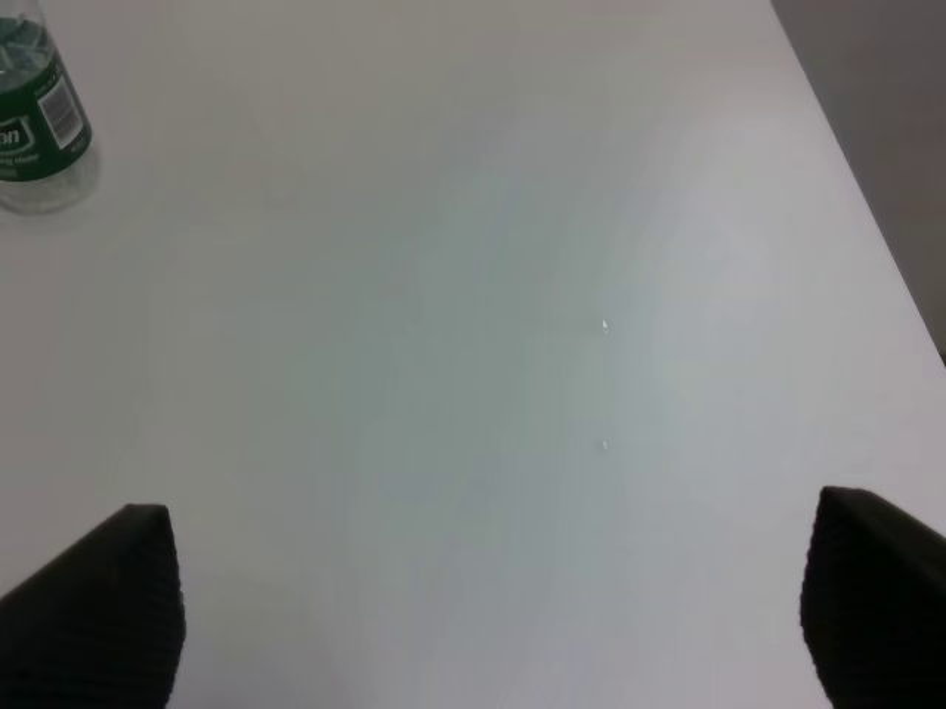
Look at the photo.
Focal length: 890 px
**Question:** How far up or down in the gripper frame must the TCP shift to be aligned with the bottle?
**Answer:** up by 0.003 m

**Question:** Robot, how far forward along the approach axis is the bottle from your fingertips?
**Answer:** 0.341 m

**Question:** Left of the end effector or right of it, where's the bottle?
**Answer:** left

